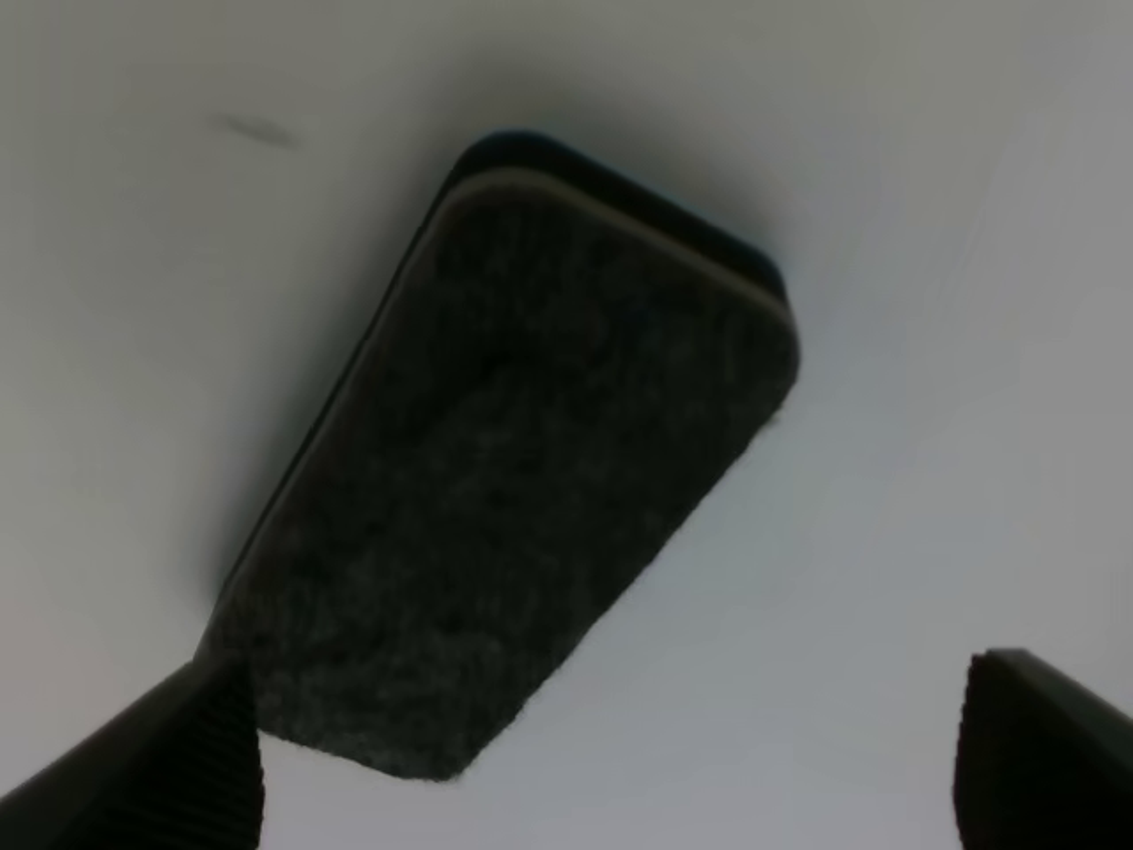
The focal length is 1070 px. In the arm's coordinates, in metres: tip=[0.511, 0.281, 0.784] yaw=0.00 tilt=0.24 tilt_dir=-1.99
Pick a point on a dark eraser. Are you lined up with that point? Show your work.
Dark eraser: at (572, 355)
Where the gripper would land: (623, 486)
Error right in the image ≈ -0.007 m
Error up in the image ≈ 0.021 m
Image right, in the arm's axes = (cos(yaw), sin(yaw)) = (cos(0.00), sin(0.00)) = (1.000, 0.000)
Image up, in the arm's axes = (-sin(yaw), cos(yaw)) = (0.000, 1.000)
Move = error right · image right + error up · image up = -0.007 · (1.000, 0.000) + 0.021 · (0.000, 1.000) = (-0.007, 0.021) m
New position = tip + move = (0.511, 0.281) + (-0.007, 0.021) = (0.504, 0.302) m
Distance to move = √((-0.007)² + 0.021²) = 0.022 m
Lined up (within 0.02 m)? 0.022 ≥ 0.02, so no
